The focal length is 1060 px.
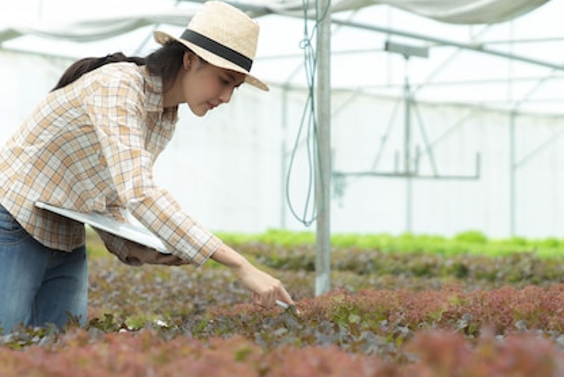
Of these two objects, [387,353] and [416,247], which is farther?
[416,247]

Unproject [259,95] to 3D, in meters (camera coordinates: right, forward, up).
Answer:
(-0.36, 17.40, 1.51)

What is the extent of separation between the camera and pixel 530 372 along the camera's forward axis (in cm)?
169

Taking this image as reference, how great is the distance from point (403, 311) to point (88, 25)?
8.53 m

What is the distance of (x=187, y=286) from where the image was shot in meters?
6.47

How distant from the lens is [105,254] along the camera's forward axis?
921cm

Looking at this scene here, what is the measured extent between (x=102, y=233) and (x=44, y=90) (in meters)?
11.9

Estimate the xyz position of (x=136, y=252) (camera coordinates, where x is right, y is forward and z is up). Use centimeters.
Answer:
(-49, 364, -22)

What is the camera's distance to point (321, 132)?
5321 mm

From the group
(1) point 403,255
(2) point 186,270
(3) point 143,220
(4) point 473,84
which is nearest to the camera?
(3) point 143,220

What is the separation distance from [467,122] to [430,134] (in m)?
0.87

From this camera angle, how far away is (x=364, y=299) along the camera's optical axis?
12.1 feet

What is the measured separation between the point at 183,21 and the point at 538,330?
26.7 ft

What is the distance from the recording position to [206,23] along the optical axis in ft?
11.1

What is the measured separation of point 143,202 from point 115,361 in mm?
904

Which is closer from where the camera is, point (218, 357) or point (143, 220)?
point (218, 357)

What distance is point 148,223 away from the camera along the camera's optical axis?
313 cm

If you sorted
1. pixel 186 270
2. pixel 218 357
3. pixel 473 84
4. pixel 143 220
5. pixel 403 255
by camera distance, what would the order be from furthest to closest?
1. pixel 473 84
2. pixel 403 255
3. pixel 186 270
4. pixel 143 220
5. pixel 218 357

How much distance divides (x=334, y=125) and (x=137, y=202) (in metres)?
15.8

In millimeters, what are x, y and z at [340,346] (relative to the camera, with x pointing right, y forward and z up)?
(148, 2659, -396)

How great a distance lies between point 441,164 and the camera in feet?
65.7

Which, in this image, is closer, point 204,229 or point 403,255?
point 204,229

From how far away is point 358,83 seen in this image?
18.0m
